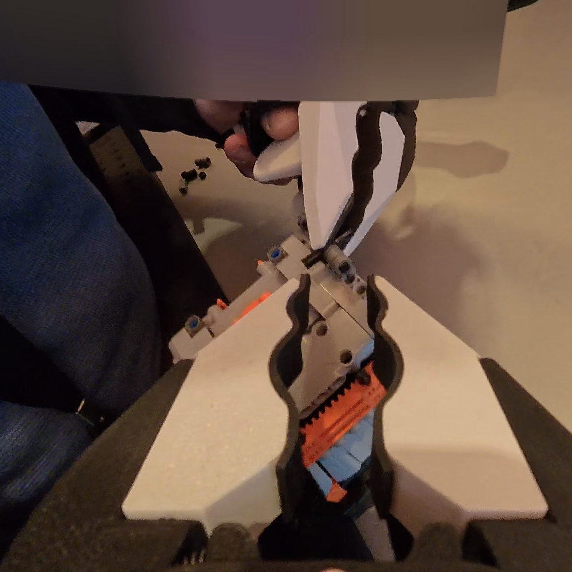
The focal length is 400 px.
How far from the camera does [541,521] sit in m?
0.055

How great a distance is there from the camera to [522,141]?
292 mm

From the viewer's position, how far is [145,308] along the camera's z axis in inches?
11.63

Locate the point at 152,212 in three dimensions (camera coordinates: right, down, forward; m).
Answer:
(-0.131, -0.071, 0.437)

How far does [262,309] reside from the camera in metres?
0.114

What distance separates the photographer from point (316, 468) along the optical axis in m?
0.174

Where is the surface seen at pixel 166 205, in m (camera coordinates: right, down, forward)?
(-0.118, -0.079, 0.440)

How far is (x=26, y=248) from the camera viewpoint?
0.209m

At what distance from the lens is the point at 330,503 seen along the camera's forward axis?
0.206 meters

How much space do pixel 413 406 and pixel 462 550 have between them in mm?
26

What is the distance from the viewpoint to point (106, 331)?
248 millimetres

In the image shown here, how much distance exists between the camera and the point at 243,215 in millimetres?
394

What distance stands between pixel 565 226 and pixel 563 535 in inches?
9.63

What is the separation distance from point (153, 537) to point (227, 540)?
11 millimetres

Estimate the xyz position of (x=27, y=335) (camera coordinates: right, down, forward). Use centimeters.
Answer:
(-11.7, 2.5, 20.2)
